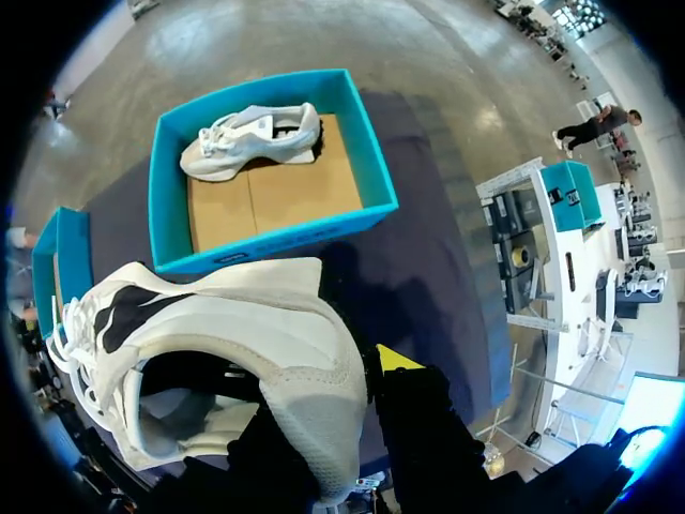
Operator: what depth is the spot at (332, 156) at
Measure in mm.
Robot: ~429 millimetres
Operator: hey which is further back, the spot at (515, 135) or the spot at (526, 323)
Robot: the spot at (515, 135)
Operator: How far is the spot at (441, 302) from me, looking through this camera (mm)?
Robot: ~474 millimetres
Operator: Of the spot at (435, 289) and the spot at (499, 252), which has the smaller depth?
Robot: the spot at (435, 289)
